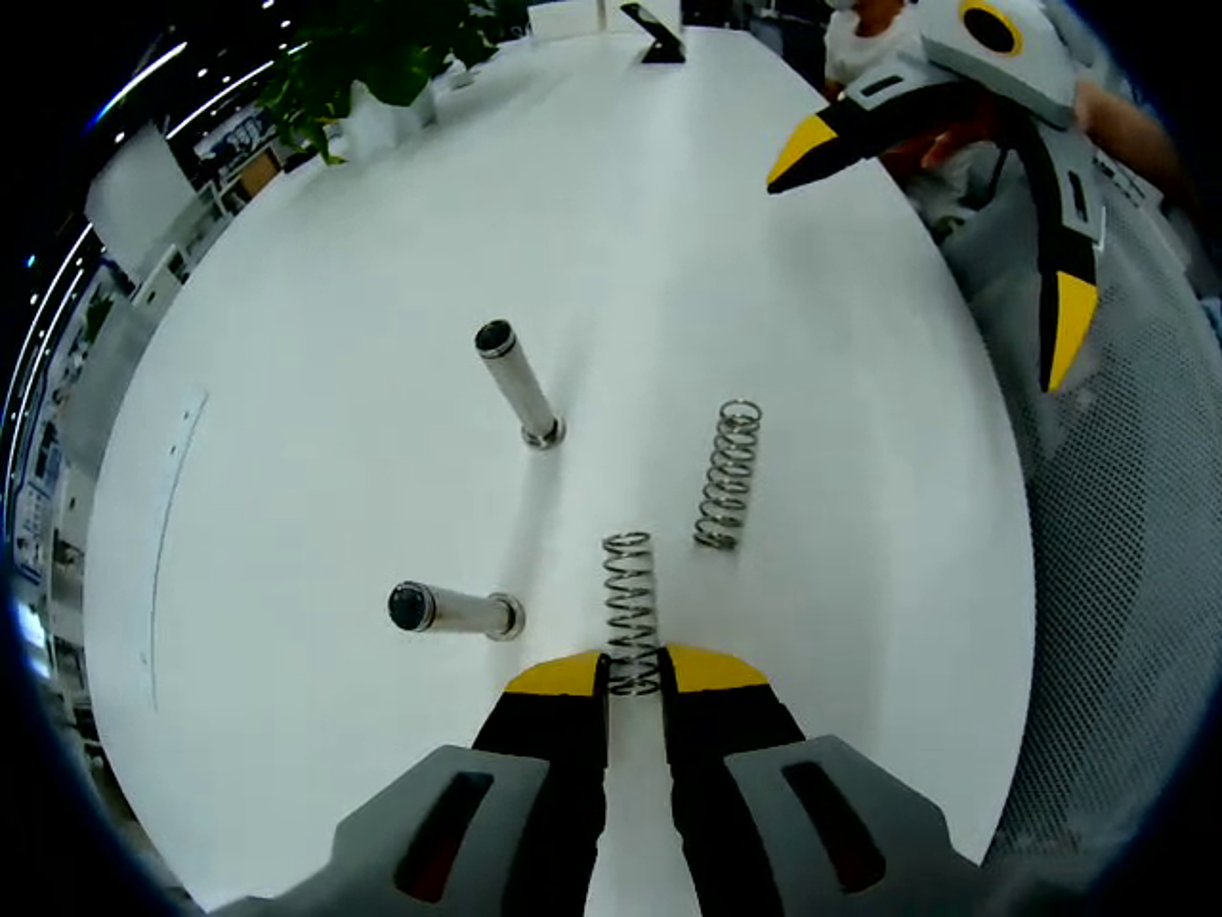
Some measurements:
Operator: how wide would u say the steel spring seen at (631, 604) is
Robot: 0.017 metres
